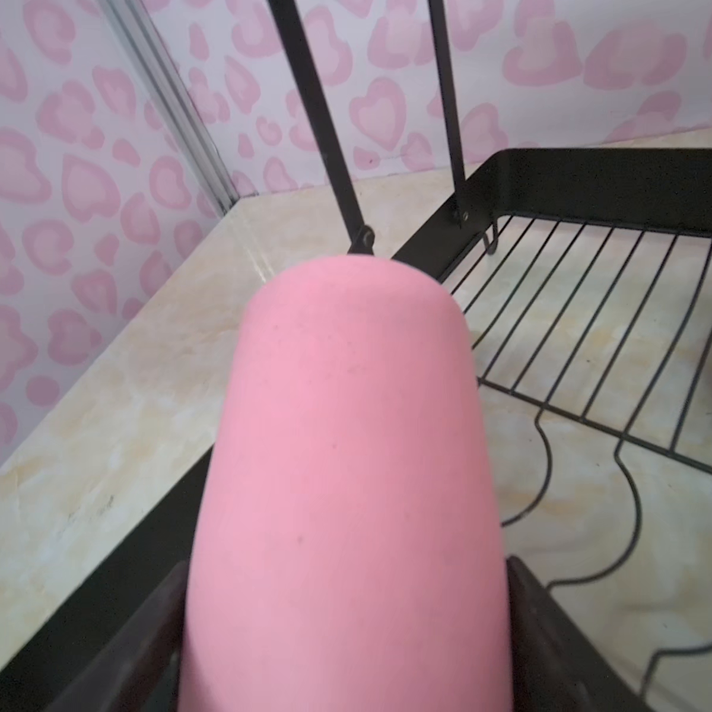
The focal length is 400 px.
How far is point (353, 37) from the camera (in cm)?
43.7
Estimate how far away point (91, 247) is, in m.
0.512
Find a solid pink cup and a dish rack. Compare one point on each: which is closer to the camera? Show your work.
Solid pink cup: pixel (349, 609), depth ≈ 6.0 cm
Dish rack: pixel (586, 250), depth ≈ 29.1 cm
Depths: 6.0 < 29.1
Closer: solid pink cup
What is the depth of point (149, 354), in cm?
41.7
